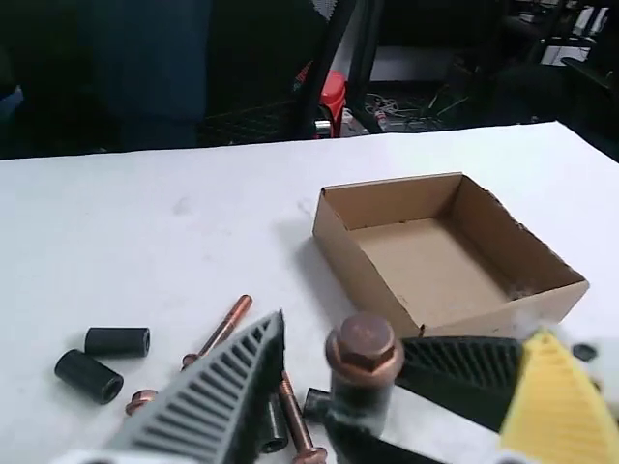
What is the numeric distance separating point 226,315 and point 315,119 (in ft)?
1.816

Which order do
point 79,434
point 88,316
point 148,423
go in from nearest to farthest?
1. point 148,423
2. point 79,434
3. point 88,316

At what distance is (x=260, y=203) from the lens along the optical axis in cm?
39.2

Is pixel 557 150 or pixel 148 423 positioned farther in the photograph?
pixel 557 150

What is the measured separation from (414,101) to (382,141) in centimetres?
197.4

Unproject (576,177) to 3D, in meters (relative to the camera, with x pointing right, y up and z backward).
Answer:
(0.317, 0.067, -0.522)

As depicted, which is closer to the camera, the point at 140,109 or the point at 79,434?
the point at 79,434

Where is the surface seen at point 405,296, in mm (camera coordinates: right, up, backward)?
(72, -47, -330)

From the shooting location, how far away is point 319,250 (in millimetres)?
357

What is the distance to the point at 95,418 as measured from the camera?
240 millimetres

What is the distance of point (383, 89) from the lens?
243.0 cm

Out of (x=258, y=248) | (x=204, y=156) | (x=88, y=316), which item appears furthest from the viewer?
(x=204, y=156)

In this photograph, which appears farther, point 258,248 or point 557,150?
point 557,150

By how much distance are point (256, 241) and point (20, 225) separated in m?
0.179

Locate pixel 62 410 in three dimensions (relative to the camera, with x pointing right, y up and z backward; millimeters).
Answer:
(-137, -97, -241)

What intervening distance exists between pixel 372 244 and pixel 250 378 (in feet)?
0.915

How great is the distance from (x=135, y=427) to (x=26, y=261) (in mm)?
285

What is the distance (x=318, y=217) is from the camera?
0.350m

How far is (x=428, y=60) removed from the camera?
2412mm

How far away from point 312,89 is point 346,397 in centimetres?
66.0

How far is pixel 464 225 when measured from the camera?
40.4 cm

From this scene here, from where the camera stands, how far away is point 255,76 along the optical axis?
0.630 m

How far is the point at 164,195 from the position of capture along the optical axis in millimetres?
382
